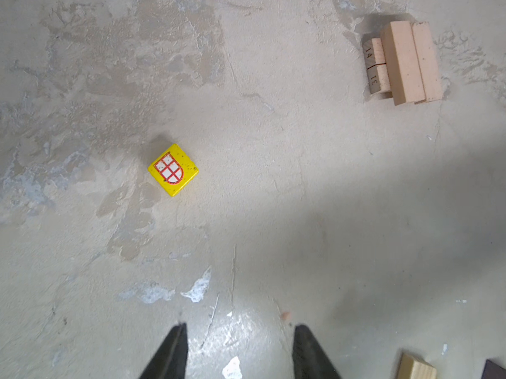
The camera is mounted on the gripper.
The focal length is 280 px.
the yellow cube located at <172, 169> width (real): 1.1 inches
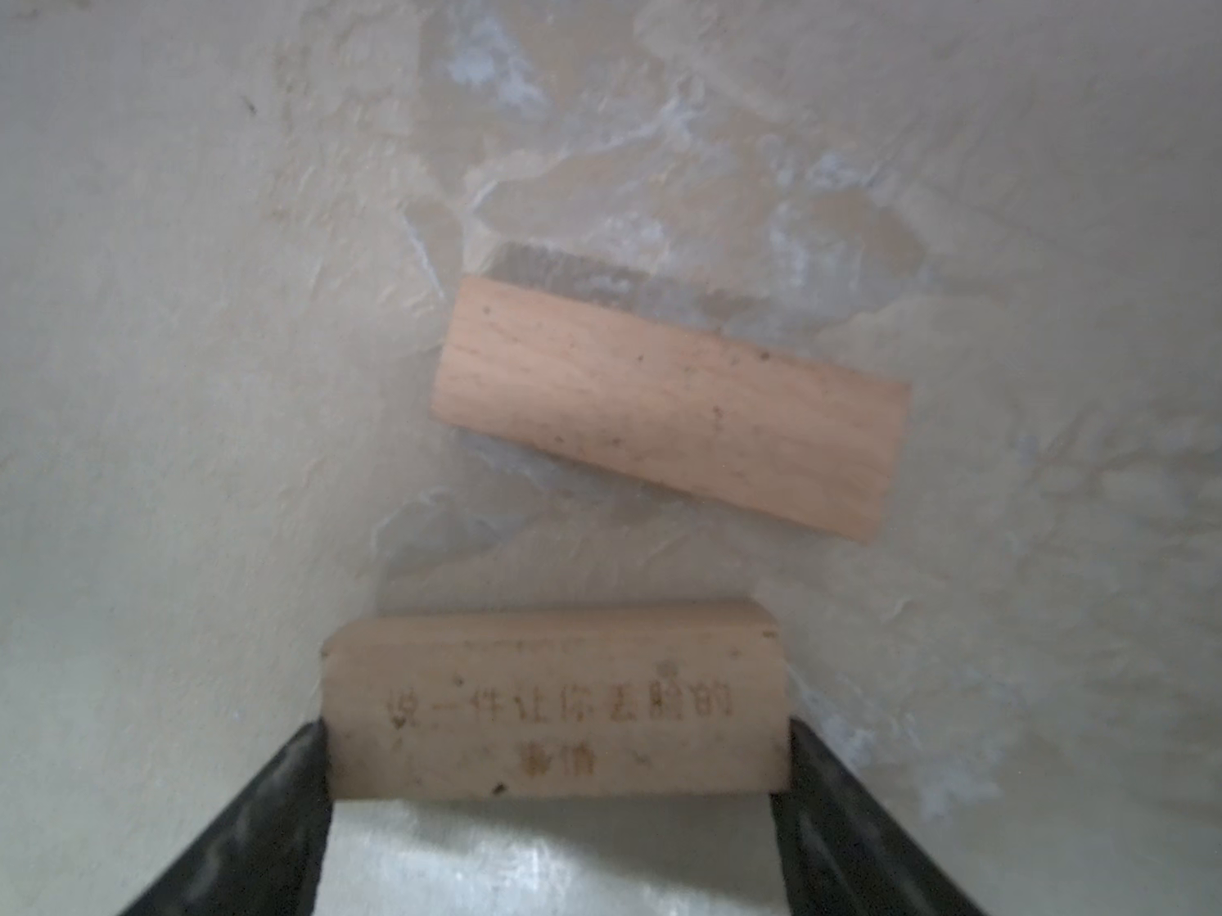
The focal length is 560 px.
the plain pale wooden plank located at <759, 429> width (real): 0.9 inches
